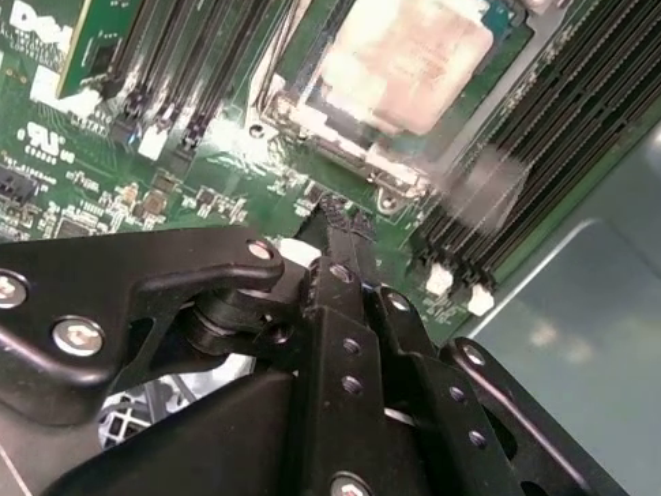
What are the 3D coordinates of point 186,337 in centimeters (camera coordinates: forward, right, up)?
(10.6, -2.9, -1.8)

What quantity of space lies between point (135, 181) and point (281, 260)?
0.105 metres

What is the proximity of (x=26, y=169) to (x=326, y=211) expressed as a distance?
11.6cm

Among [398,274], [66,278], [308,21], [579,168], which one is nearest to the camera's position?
[66,278]

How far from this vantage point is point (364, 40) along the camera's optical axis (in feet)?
0.549

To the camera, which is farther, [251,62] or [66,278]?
[251,62]

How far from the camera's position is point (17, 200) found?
0.190 meters

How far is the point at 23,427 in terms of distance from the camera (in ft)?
0.207

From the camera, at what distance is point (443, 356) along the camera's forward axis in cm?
12.1

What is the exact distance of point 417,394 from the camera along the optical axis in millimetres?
94

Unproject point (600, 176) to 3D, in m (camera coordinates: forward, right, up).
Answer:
(0.203, 0.098, 0.026)

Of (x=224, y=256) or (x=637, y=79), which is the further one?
(x=637, y=79)

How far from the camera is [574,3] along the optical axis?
171 mm

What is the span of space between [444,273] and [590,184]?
0.062 meters

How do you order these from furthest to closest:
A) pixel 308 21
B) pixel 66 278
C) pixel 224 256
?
pixel 308 21
pixel 224 256
pixel 66 278

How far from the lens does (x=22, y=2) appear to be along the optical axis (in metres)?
0.163

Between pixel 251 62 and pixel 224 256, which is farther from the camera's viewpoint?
pixel 251 62

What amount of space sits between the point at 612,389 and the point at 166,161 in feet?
0.539

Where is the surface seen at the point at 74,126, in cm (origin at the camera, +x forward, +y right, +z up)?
(18.5, -8.9, 4.3)

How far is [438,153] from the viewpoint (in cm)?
19.4

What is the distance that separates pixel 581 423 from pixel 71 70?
18.2 cm

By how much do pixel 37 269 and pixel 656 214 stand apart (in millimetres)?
181

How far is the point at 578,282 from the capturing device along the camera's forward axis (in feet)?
0.647
